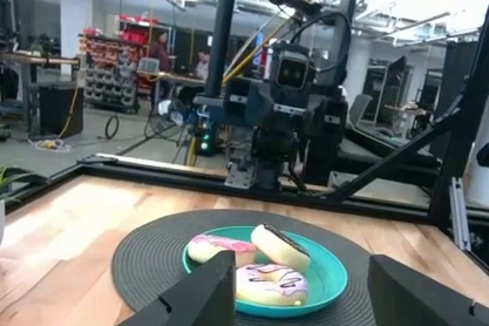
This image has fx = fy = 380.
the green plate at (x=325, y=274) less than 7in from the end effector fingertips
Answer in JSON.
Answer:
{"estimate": false}
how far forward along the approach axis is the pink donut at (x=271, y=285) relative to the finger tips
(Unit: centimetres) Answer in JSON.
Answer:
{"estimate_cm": 21.3}
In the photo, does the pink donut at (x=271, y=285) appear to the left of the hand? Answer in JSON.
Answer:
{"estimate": true}
